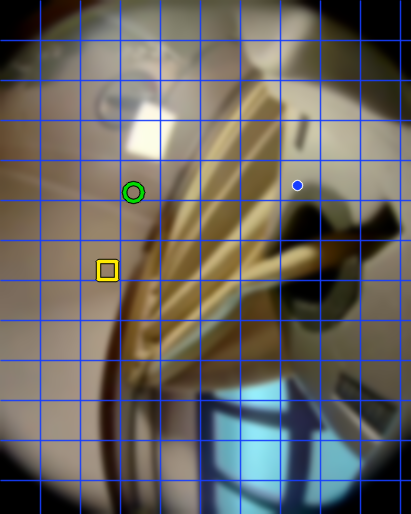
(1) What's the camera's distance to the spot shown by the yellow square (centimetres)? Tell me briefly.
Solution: Approximately 104.3 centimeters.
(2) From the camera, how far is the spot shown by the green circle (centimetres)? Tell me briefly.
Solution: Estimated at 139.7 centimeters.
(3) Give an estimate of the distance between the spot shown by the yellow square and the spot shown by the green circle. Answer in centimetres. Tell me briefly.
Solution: Around 107.4 centimeters, point to point.
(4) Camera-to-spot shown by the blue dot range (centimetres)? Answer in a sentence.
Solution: The camera is 5.1 centimeters from the spot shown by the blue dot.
